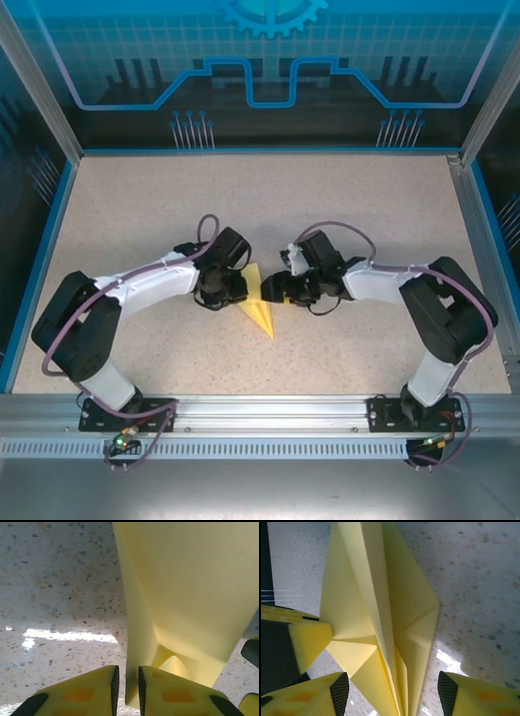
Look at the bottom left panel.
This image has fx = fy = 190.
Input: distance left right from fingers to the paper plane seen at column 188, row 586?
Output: right 4.1cm
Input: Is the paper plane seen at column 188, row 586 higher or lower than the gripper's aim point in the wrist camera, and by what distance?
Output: up 2.6cm
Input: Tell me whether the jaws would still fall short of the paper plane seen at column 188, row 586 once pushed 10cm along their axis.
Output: no
